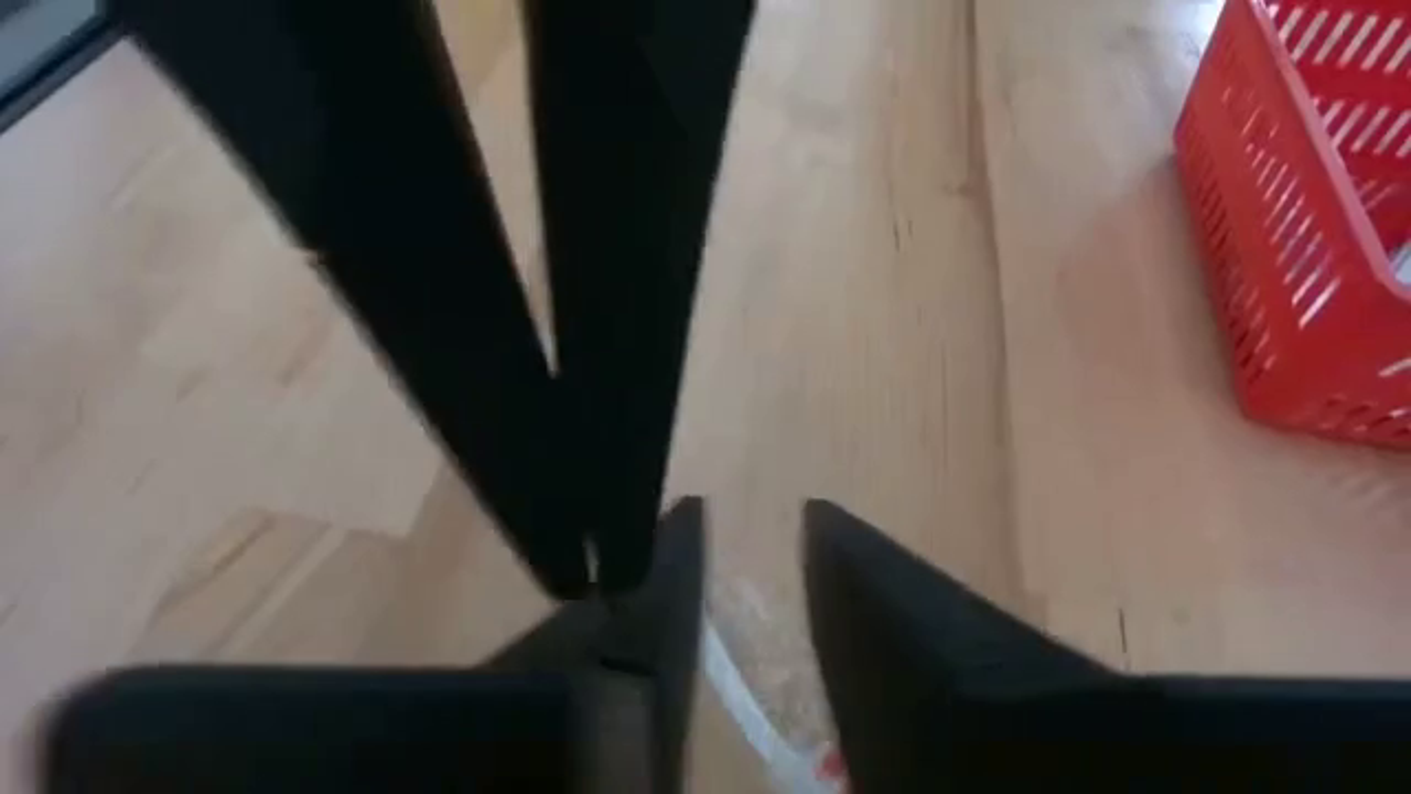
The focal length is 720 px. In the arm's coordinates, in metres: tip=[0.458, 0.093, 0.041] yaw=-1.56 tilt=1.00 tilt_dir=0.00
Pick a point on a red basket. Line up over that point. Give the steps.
Red basket: pixel (1295, 117)
Spot straight below the gripper: (746, 637)
Gap right in the picture ≈ 0.136 m
Gap up in the picture ≈ 0.110 m
Picture right, in the arm's axes = (cos(yaw), sin(yaw)) = (cos(-1.56), sin(-1.56)) = (0.011, -1.000)
Picture up, in the arm's axes = (-sin(yaw), cos(yaw)) = (1.000, 0.011)
Move = gap right × picture right + gap up × picture up = 0.136 × (0.011, -1.000) + 0.110 × (1.000, 0.011) = (0.111, -0.135) m
Target = tip + move = (0.458, 0.093) + (0.111, -0.135) = (0.569, -0.042) m
Length of the move = √(0.111² + (-0.135)²) = 0.175 m
Lined up before moving (within 0.02 m)? 0.175 ≥ 0.02, so no
